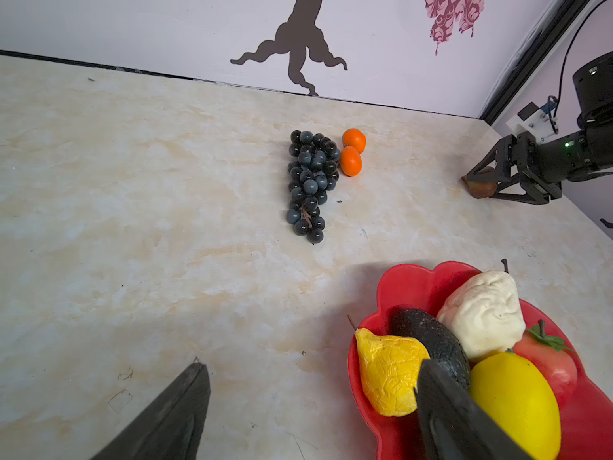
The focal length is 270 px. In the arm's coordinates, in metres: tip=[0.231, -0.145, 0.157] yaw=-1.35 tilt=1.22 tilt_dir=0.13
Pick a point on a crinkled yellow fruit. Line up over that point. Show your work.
Crinkled yellow fruit: pixel (391, 355)
Going straight down, the gripper lands at: (262, 436)
Gap right in the picture ≈ 0.082 m
Gap up in the picture ≈ 0.040 m
Picture right, in the arm's axes = (cos(yaw), sin(yaw)) = (cos(-1.35), sin(-1.35)) = (0.219, -0.976)
Picture up, in the arm's axes = (-sin(yaw), cos(yaw)) = (0.976, 0.219)
Move = gap right × picture right + gap up × picture up = 0.082 × (0.219, -0.976) + 0.040 × (0.976, 0.219) = (0.057, -0.071) m
Target = tip + move = (0.231, -0.145) + (0.057, -0.071) = (0.288, -0.216) m
Length of the move = √(0.057² + (-0.071)²) = 0.091 m
Lined up before moving (within 0.02 m)? 0.091 ≥ 0.02, so no
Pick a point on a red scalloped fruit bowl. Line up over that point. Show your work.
Red scalloped fruit bowl: pixel (599, 441)
Going straight down, the gripper lands at: (262, 436)
Gap right in the picture ≈ 0.295 m
Gap up in the picture ≈ 0.001 m
Picture right, in the arm's axes = (cos(yaw), sin(yaw)) = (cos(-1.35), sin(-1.35)) = (0.219, -0.976)
Picture up, in the arm's axes = (-sin(yaw), cos(yaw)) = (0.976, 0.219)
Move = gap right × picture right + gap up × picture up = 0.295 × (0.219, -0.976) + 0.001 × (0.976, 0.219) = (0.066, -0.288) m
Target = tip + move = (0.231, -0.145) + (0.066, -0.288) = (0.297, -0.433) m
Length of the move = √(0.066² + (-0.288)²) = 0.295 m
Lined up before moving (within 0.02 m)? 0.295 ≥ 0.02, so no
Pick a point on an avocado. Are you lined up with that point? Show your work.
Avocado: pixel (412, 322)
Going straight down, the gripper lands at: (262, 436)
Gap right in the picture ≈ 0.124 m
Gap up in the picture ≈ 0.079 m
Picture right, in the arm's axes = (cos(yaw), sin(yaw)) = (cos(-1.35), sin(-1.35)) = (0.219, -0.976)
Picture up, in the arm's axes = (-sin(yaw), cos(yaw)) = (0.976, 0.219)
Move = gap right × picture right + gap up × picture up = 0.124 × (0.219, -0.976) + 0.079 × (0.976, 0.219) = (0.104, -0.104) m
Target = tip + move = (0.231, -0.145) + (0.104, -0.104) = (0.335, -0.249) m
Length of the move = √(0.104² + (-0.104)²) = 0.147 m
Lined up (within 0.02 m)? 0.147 ≥ 0.02, so no
